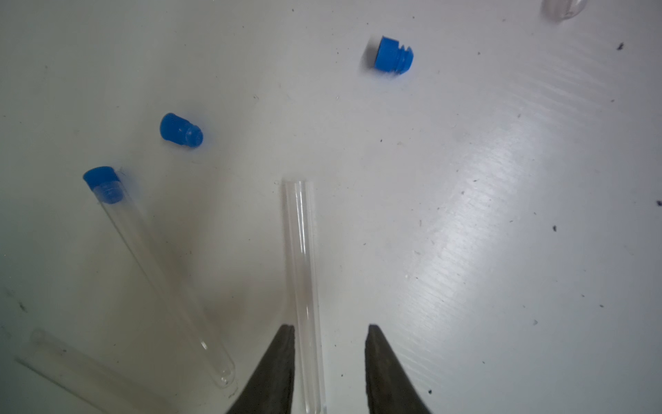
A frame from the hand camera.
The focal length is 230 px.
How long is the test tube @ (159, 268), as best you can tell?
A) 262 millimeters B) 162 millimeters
B) 162 millimeters

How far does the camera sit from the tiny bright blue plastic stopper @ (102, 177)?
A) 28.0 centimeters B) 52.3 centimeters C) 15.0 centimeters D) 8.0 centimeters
C) 15.0 centimeters

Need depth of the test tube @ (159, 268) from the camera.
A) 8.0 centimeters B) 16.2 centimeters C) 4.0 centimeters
B) 16.2 centimeters

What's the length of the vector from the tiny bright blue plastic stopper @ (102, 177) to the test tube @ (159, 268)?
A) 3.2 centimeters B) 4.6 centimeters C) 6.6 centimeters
C) 6.6 centimeters

